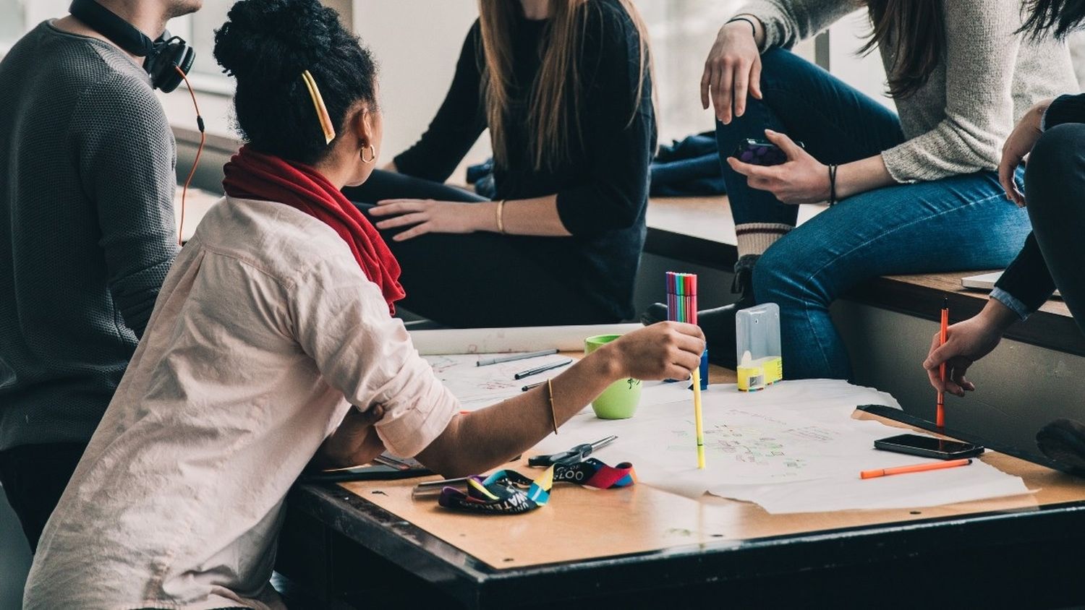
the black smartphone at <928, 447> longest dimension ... 0.14 metres.
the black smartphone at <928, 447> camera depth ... 2.34 metres.
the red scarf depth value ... 2.24 metres.
